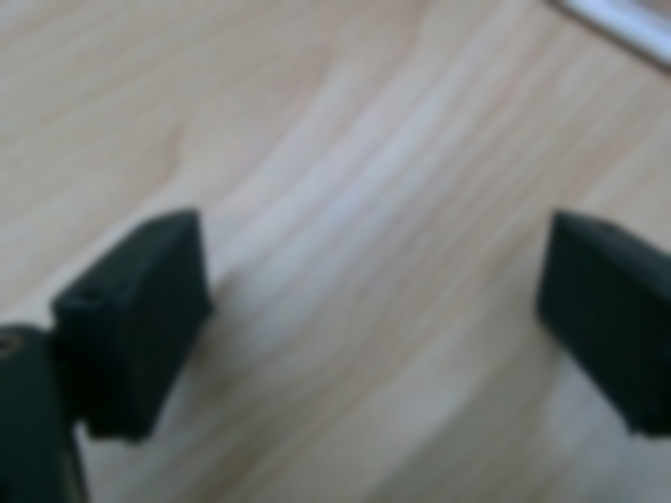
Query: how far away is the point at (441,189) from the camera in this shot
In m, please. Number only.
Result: 0.12
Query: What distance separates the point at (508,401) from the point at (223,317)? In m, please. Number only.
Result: 0.06
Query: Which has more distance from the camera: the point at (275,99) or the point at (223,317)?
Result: point at (275,99)
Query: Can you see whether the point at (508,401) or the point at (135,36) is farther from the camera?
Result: point at (135,36)
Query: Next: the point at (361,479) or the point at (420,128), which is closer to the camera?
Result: point at (361,479)
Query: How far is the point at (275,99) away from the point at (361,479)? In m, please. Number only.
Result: 0.10
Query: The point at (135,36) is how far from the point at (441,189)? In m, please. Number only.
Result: 0.10
